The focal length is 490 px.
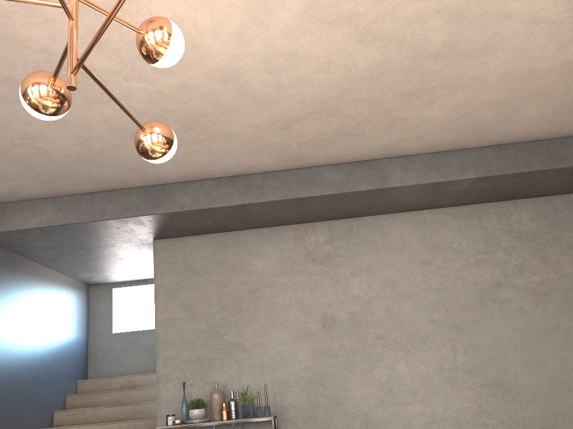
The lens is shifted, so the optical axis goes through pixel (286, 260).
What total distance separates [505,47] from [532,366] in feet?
9.93

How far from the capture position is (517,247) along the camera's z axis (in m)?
5.07

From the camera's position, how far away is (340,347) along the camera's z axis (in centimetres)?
495

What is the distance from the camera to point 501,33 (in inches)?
122

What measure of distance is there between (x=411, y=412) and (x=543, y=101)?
2973 mm

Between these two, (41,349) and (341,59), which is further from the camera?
(41,349)

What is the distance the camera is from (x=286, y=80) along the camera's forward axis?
3350 mm

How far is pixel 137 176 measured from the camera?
4.54 meters

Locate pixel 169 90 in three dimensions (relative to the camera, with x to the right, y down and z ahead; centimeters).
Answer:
(-79, -114, 334)

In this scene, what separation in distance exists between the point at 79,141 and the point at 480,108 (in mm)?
3173

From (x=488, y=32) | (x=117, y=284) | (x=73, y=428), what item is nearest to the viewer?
(x=488, y=32)

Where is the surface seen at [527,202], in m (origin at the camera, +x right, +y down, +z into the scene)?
(2.53, -0.60, 5.19)

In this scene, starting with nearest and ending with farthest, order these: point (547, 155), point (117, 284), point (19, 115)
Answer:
point (19, 115) → point (547, 155) → point (117, 284)

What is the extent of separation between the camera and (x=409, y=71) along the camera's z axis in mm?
3381

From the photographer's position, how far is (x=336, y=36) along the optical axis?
2.97m

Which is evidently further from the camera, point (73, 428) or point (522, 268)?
point (73, 428)

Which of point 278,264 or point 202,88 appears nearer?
point 202,88

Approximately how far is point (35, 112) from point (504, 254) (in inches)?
178

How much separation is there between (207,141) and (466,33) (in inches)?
81.4

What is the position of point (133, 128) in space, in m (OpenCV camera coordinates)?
(-1.16, -1.00, 3.75)

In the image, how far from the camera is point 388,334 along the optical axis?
4949mm

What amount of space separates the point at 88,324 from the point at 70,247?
1918 mm

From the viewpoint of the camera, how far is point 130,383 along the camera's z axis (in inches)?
251
